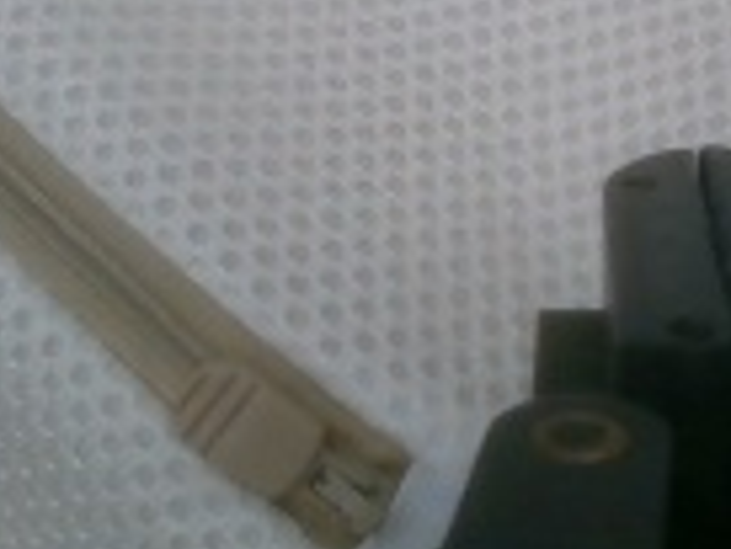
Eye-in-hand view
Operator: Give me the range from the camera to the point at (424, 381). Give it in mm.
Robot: 150
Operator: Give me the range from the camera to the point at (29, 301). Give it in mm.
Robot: 162
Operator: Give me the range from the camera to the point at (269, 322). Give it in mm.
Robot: 156
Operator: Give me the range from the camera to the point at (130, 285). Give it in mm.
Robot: 160
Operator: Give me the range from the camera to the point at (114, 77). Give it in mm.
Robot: 169
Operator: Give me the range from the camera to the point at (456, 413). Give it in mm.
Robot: 144
